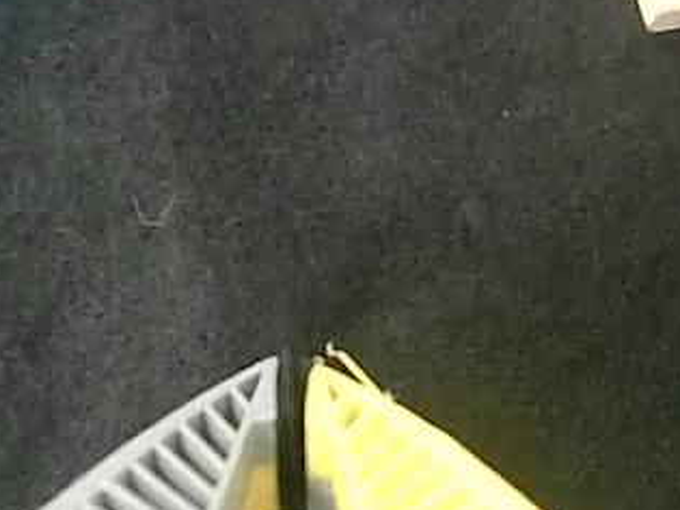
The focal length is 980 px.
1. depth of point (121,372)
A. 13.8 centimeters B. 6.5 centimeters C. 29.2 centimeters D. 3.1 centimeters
A. 13.8 centimeters
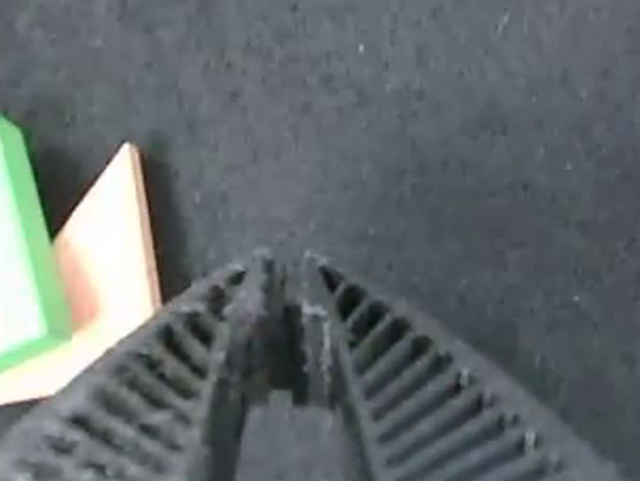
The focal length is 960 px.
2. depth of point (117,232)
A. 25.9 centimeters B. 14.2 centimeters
B. 14.2 centimeters
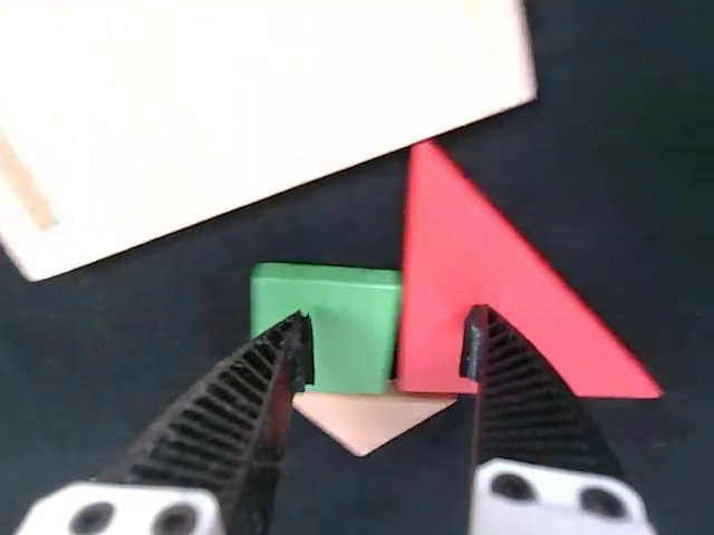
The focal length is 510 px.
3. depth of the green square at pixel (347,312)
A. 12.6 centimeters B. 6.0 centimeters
A. 12.6 centimeters
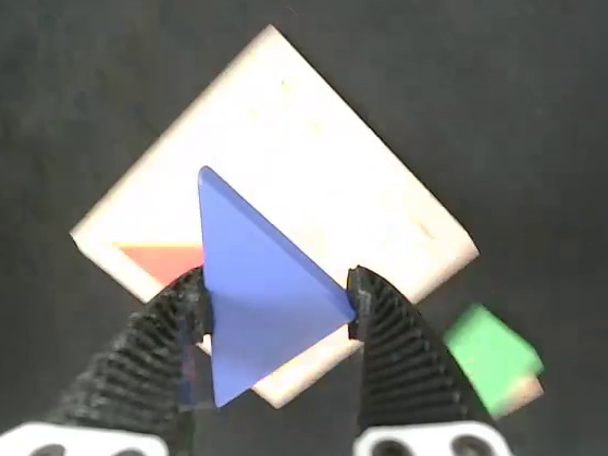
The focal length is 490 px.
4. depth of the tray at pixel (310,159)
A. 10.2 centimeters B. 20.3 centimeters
B. 20.3 centimeters
